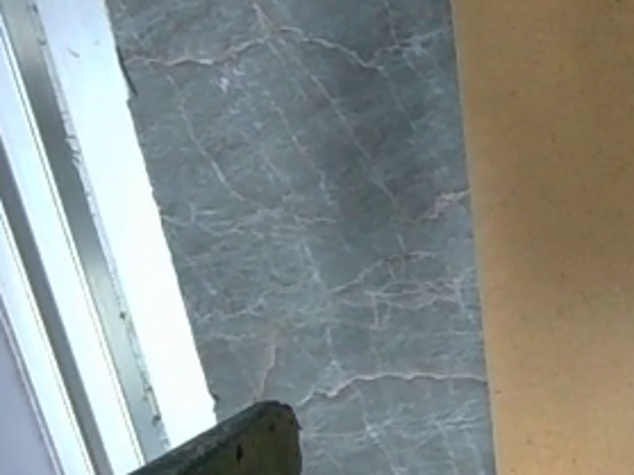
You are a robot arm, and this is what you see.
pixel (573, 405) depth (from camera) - 19.2 cm
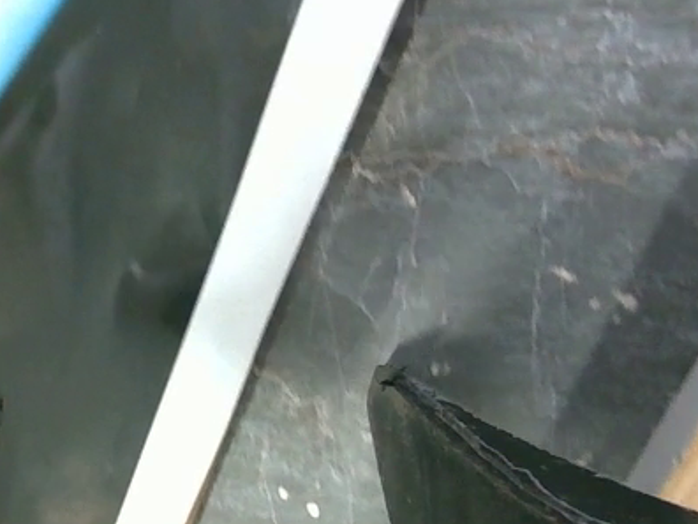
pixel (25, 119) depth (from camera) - 16.8 cm
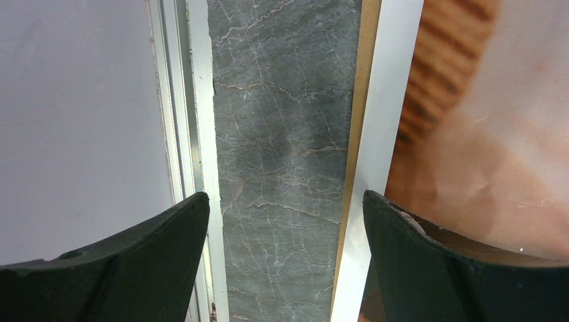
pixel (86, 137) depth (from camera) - 18.8 cm
